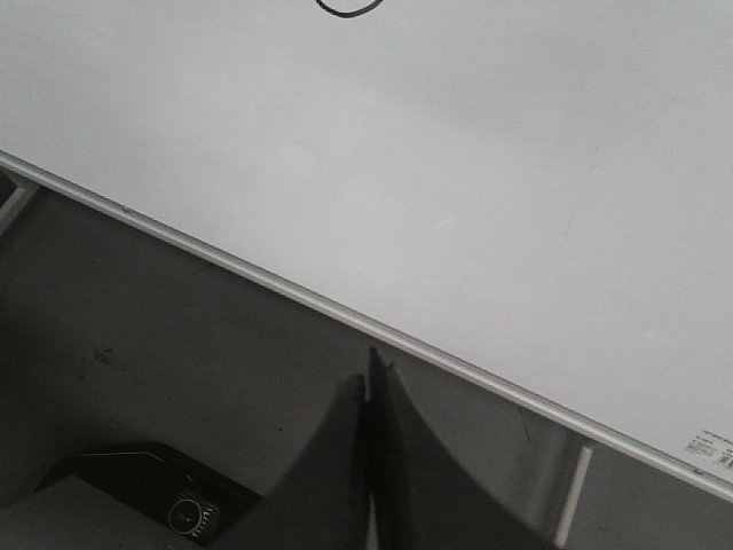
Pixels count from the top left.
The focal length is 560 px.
In this image, the depth of the round dial located at <186, 516> is roughly 83.4cm.
The segment joining the whiteboard located at <458, 172> and point <260, 452> has a length of 81.1cm.
Between the whiteboard located at <458, 172> and point <250, 421>, the one more in the foreground is the whiteboard located at <458, 172>.
Ranking point <454, 85> and point <242, 533> by depth, the farther comes out as point <454, 85>.
The real-world distance between the round dial located at <186, 516> and point <242, 533> is approximately 87.9cm.
In camera coordinates, point <260, 452> has a depth of 103.4cm.
